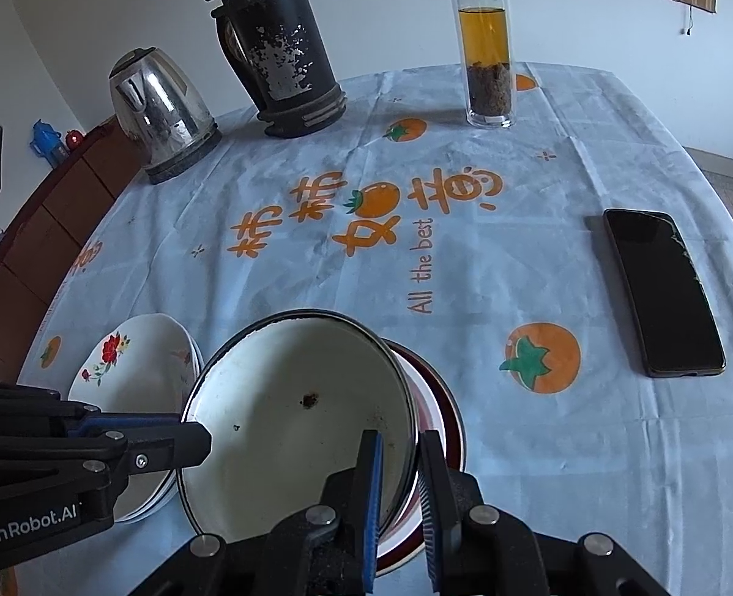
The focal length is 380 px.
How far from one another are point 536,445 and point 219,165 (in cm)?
55.8

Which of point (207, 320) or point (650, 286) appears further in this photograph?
point (207, 320)

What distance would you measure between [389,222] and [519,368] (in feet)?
0.585

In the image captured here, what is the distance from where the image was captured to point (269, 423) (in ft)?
0.547

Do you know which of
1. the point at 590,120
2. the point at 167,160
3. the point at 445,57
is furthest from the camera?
the point at 445,57

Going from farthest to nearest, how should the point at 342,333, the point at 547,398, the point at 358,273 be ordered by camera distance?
the point at 358,273, the point at 547,398, the point at 342,333

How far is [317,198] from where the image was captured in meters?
0.390

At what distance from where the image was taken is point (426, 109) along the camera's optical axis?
47.3cm

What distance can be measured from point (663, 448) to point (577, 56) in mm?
1778

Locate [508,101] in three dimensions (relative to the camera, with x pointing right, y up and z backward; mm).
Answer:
(163, 243, -386)

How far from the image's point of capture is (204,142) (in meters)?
0.579

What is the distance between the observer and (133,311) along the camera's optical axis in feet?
1.224

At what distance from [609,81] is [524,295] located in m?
0.520

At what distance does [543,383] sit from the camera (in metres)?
0.214

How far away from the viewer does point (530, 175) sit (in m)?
0.338

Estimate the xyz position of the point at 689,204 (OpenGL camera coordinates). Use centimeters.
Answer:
(32.3, 11.0, -26.9)

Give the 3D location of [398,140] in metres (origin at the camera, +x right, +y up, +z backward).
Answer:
(0.036, 0.193, -0.430)

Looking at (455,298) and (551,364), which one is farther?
(455,298)

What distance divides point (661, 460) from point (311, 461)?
205mm

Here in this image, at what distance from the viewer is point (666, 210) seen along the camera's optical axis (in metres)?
0.271

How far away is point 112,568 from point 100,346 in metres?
0.200

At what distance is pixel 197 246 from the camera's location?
1.331 ft

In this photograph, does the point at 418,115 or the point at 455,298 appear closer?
the point at 455,298
